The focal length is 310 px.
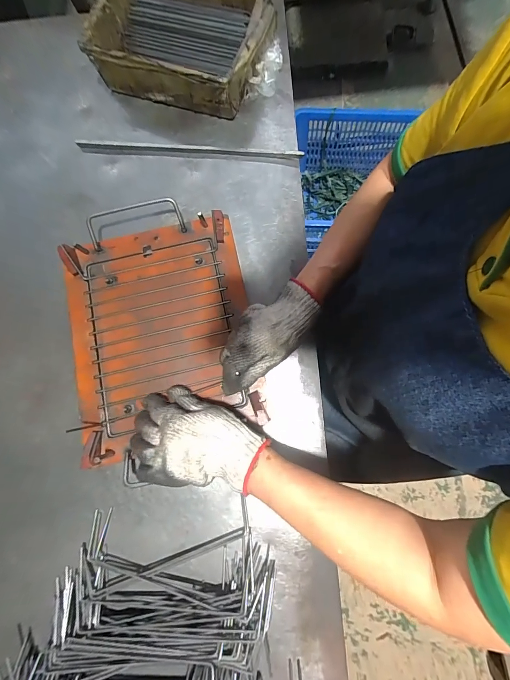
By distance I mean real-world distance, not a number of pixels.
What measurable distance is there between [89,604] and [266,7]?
0.837 m

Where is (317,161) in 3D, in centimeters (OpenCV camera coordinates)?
(24.7, -69.7, 114.4)

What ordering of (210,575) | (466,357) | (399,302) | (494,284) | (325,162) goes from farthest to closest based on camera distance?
(325,162) > (210,575) > (399,302) > (466,357) > (494,284)

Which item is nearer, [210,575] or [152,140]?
[210,575]

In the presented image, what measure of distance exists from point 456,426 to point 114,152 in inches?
23.34

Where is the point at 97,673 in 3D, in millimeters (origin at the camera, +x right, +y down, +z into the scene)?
(-173, 369, 392)

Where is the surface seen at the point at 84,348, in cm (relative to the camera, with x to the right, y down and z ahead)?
(-23.3, 0.8, 45.2)

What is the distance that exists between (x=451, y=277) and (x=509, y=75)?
141 millimetres

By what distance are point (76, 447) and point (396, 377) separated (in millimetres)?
420

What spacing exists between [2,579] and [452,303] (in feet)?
1.983

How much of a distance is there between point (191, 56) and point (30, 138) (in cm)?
30.4

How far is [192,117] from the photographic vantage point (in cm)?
50.4

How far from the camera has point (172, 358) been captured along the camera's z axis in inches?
17.28

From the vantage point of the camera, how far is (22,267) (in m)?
0.500

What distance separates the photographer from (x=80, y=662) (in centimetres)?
39.3

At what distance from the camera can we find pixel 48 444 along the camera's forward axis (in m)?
0.453

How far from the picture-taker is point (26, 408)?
46.3cm

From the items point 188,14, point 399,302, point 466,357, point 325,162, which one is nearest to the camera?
point 466,357

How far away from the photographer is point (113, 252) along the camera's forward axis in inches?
18.39

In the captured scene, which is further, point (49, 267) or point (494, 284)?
point (49, 267)

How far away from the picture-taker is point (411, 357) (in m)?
0.259

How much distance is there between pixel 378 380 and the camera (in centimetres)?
30.7
